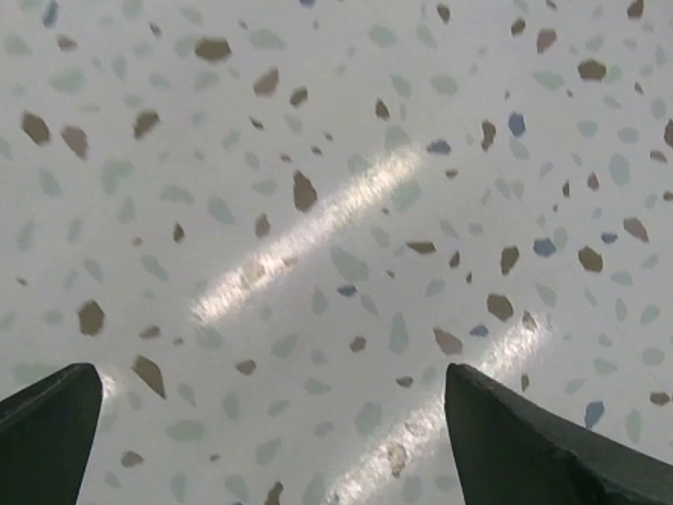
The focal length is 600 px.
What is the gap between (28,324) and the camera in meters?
0.31

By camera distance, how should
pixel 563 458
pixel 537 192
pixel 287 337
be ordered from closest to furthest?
1. pixel 563 458
2. pixel 287 337
3. pixel 537 192

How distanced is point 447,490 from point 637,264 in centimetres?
19.1

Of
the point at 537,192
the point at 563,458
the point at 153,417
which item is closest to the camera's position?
the point at 563,458

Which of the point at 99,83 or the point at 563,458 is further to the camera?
the point at 99,83

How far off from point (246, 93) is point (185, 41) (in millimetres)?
48

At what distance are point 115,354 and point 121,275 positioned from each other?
44 mm

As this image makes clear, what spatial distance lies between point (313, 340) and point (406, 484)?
9.8cm

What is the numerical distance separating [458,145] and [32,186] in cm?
25.4

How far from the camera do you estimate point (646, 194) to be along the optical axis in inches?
15.96

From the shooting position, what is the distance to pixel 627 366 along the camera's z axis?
0.38 meters

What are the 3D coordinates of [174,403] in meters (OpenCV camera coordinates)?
(-0.089, 0.083, 0.318)

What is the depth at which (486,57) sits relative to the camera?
1.303 feet

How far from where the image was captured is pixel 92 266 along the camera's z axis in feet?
1.05

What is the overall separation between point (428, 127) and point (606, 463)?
0.31 m

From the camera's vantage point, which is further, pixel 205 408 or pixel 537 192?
pixel 537 192

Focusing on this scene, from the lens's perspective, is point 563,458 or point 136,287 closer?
point 563,458

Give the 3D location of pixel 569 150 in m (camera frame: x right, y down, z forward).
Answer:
(0.152, -0.066, 0.399)

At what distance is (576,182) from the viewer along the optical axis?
1.298 feet

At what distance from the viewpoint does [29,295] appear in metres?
0.31

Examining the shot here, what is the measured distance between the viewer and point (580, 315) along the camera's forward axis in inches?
14.97

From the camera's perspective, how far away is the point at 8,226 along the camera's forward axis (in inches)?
12.41

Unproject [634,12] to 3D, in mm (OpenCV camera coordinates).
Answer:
(206, -166, 429)
